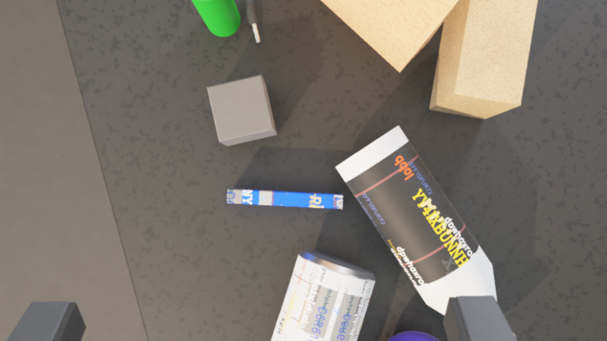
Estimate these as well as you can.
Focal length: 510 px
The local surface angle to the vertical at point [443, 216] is 61 degrees.
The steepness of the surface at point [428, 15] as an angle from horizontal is 90 degrees.
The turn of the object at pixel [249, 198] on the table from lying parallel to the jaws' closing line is 4 degrees.
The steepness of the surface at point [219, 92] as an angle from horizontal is 0 degrees.
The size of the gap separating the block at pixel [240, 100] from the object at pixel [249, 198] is 0.038 m.
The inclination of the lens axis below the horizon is 88 degrees.
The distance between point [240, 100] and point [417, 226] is 0.172 m.
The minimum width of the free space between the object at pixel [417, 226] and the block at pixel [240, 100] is 0.059 m.
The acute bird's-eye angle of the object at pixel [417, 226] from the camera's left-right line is 57 degrees.
